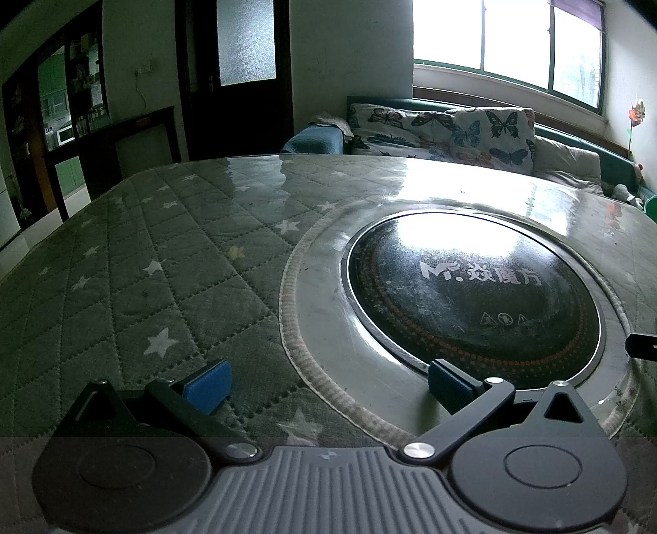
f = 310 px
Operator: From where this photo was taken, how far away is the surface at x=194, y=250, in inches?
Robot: 10.4 in or so.
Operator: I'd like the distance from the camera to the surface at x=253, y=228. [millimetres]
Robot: Depth: 292 mm.
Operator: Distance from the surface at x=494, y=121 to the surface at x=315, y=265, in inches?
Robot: It comes to 72.5 in.
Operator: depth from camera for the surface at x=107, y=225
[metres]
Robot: About 0.329 m from the camera.
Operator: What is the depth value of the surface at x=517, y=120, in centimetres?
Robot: About 139.4 cm from the camera.
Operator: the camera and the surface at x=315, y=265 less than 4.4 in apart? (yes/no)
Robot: No
